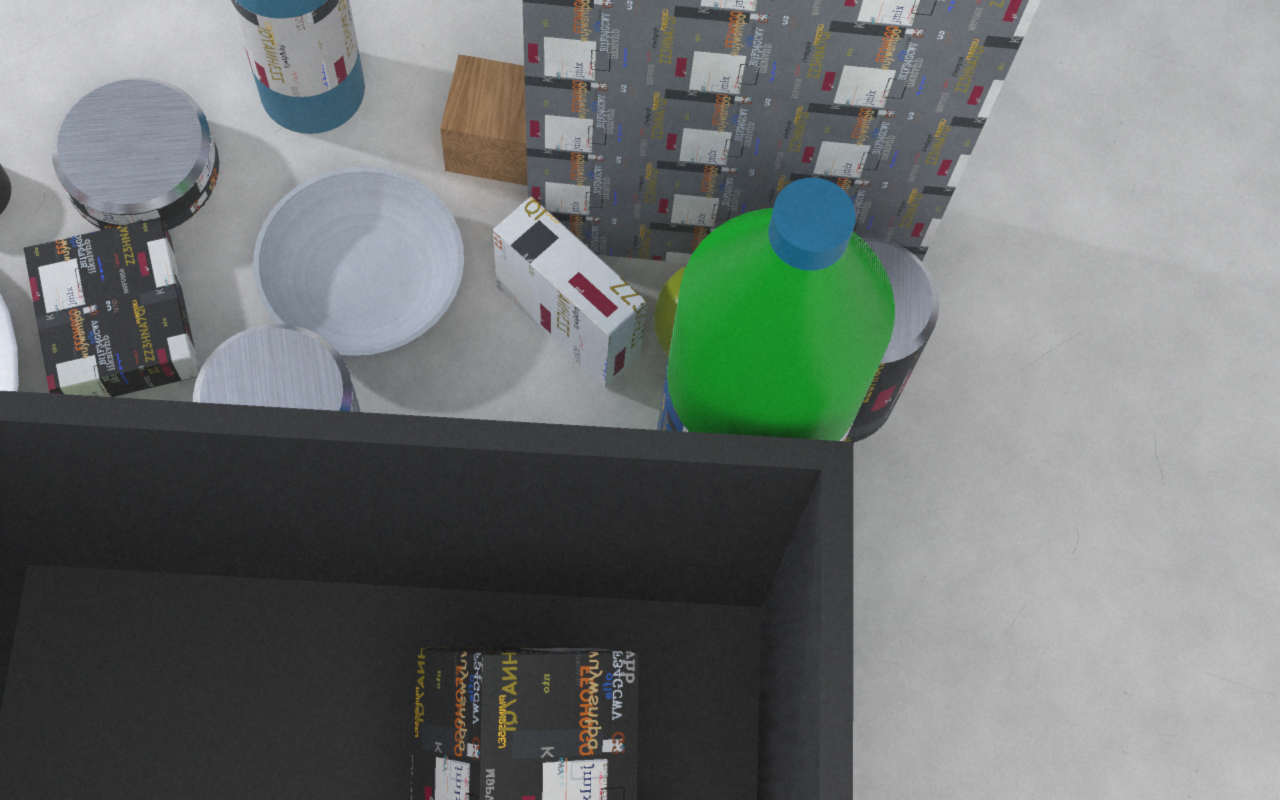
Prompt: Camera-to-box at (568, 291) range?
Response: 87.5 cm

Prompt: Range to the can at (135, 154)?
Response: 93.3 cm

Prompt: How much distance separates the camera from the bowl at (359, 259)?
Response: 95.0 cm

Prompt: Could you estimate how much farther the spot at (492, 135) is from the camera than the spot at (332, 526)?
Response: 14.0 cm

Prompt: Quick one: the spot at (608, 765) nearer the lens than the spot at (173, 3)? Reply YES or NO.
Response: YES

Prompt: What's the spatial distance between the bowl at (359, 259) and the cube at (486, 121)?
Response: 10.3 cm

